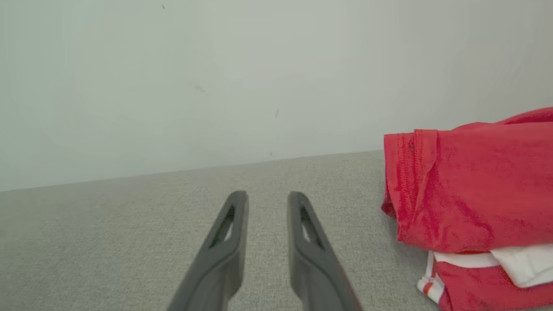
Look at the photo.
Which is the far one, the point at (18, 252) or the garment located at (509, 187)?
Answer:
The point at (18, 252)
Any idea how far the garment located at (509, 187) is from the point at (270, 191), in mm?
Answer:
About 226 millimeters
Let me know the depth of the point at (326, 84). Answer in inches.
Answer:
About 26.0 inches
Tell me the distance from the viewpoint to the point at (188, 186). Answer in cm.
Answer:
About 43.1 centimeters
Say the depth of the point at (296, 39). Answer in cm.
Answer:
About 62.7 centimeters
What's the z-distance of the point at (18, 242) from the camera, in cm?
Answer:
About 37.9 centimeters
